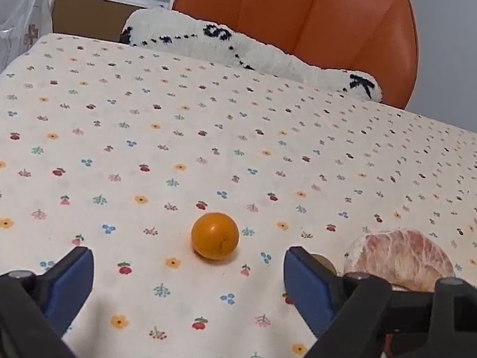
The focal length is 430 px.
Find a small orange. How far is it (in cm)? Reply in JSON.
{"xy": [213, 237], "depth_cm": 22.0}
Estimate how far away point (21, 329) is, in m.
0.074
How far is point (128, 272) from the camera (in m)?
0.206
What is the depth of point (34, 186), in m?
0.236
